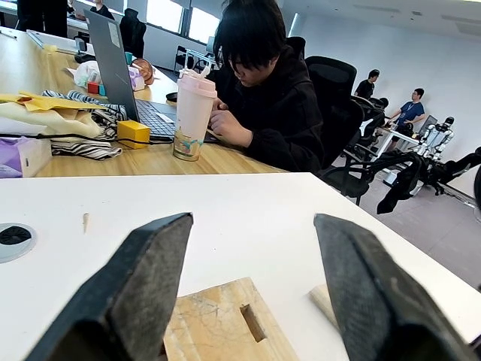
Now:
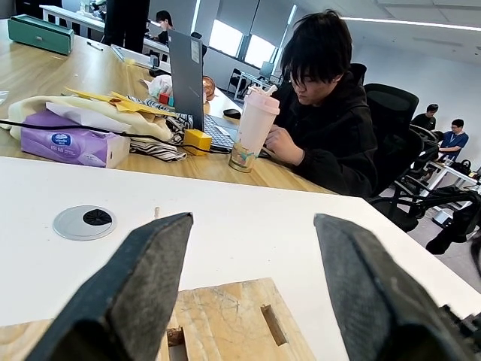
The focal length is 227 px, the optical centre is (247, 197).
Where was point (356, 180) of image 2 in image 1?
[304, 157]
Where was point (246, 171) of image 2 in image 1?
[193, 159]
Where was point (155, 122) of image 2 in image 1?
[78, 118]
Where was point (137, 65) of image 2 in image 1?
[59, 51]
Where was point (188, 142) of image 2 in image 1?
[122, 135]
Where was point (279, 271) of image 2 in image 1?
[225, 257]
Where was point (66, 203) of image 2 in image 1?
out of view
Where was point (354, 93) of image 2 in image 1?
[296, 69]
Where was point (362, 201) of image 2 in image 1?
[311, 175]
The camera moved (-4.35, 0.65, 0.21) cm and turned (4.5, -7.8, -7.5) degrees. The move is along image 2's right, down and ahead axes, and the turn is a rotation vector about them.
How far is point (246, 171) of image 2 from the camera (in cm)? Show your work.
Match in image 1: (193, 159)
Lens distortion: small
With the camera's turn undone = (193, 159) rotated by (-4.5, 7.8, 7.5) degrees = (229, 173)
Shift in x = 229 - 246 = -17 px
Pixels from centre = 229 - 247 = -18 px
Depth = (focal length · move right - pixels from centre · move ahead) / shift = (227 · (-4.35) - (-18) · 0.21) / (-17) = (-987.45 - (-3.78)) / (-17) = -983.67 / (-17) = 57.9 cm
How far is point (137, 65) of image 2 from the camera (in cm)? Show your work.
Match in image 1: (59, 51)
Lens distortion: small
With the camera's turn undone = (59, 51) rotated by (-4.5, 7.8, 7.5) degrees = (129, 68)
Shift in x = 129 - 137 = -8 px, too small to triangulate
Depth by eye ≈ 115.4 cm
